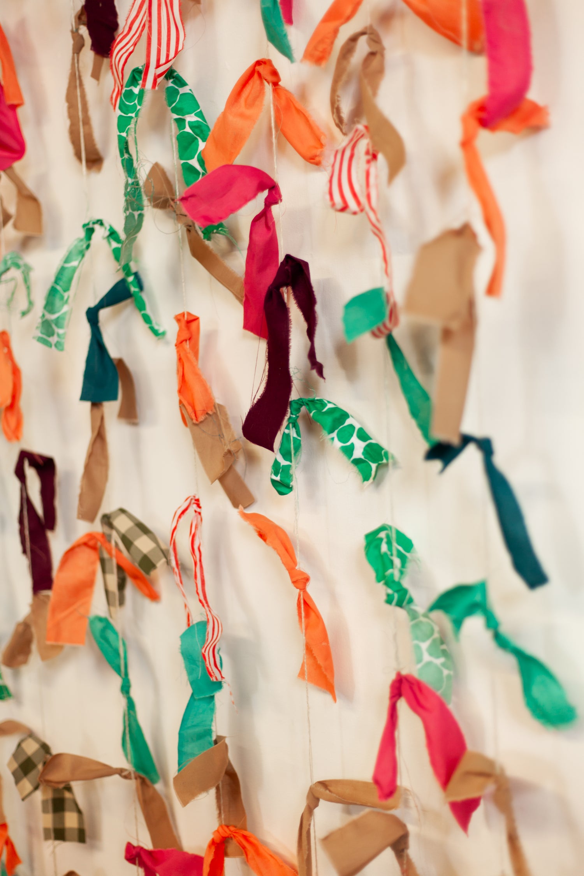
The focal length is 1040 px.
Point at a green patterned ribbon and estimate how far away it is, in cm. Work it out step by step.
Pixel: (184, 142)
Edges: (126, 263), (171, 68)
Apparent size = √((171 − 126)² + (263 − 68)²) = 200 px
Physical size ≈ 14.1 cm
Depth = focal length × physical size ÷ apparent size = 1040 × 14.1 ÷ 200 = 73.3 cm
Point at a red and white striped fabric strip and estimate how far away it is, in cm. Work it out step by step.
Pixel: (361, 201)
Edges: (354, 126), (391, 329)
Apparent size = √((391 − 354)² + (329 − 126)²) = 206 px
Physical size ≈ 12.9 cm
Depth = focal length × physical size ÷ apparent size = 1040 × 12.9 ÷ 206 = 65.1 cm
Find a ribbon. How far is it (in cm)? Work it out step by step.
Pixel: (452, 319)
Edges: (445, 231), (452, 443)
Apparent size = √((452 − 445)² + (443 − 231)²) = 212 px
Physical size ≈ 12.3 cm
Depth = focal length × physical size ÷ apparent size = 1040 × 12.3 ÷ 212 = 60.3 cm
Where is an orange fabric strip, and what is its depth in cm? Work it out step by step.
Pixel: (482, 180)
Edges: (483, 97), (487, 293)
Apparent size = √((487 − 483)² + (293 − 97)²) = 196 px
Physical size ≈ 11.4 cm
Depth = focal length × physical size ÷ apparent size = 1040 × 11.4 ÷ 196 = 60.5 cm
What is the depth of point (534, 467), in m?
0.637
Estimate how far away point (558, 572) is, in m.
0.632
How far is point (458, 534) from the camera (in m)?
0.668
